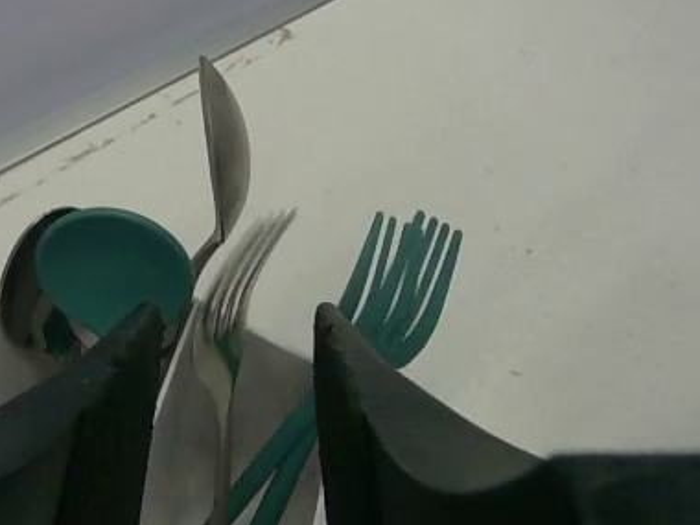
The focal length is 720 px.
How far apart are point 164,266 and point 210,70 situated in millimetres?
53

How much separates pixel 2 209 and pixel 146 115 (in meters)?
0.099

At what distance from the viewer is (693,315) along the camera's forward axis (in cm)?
38.2

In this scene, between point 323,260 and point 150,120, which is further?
point 150,120

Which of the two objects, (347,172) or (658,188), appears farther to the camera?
(658,188)

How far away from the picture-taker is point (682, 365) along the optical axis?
364 millimetres

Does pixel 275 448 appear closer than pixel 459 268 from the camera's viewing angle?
Yes

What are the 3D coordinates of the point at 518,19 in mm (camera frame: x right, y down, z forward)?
(116, -168, 505)

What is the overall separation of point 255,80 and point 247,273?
144mm

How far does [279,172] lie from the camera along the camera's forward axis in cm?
39.6

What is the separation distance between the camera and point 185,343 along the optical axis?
0.675 ft

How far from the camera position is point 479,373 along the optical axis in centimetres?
34.5

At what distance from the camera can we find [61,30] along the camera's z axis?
38.6cm

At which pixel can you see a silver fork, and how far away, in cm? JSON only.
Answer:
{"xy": [218, 350], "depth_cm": 22.1}

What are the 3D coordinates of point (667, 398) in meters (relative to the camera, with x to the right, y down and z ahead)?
(0.146, 0.063, 0.353)

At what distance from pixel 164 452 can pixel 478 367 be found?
0.172 m

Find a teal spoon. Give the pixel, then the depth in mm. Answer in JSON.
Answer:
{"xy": [107, 271], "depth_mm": 182}

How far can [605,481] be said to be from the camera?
0.037 meters

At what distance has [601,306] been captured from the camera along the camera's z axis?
1.237ft

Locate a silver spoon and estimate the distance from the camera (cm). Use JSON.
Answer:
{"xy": [225, 148], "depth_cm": 18.2}
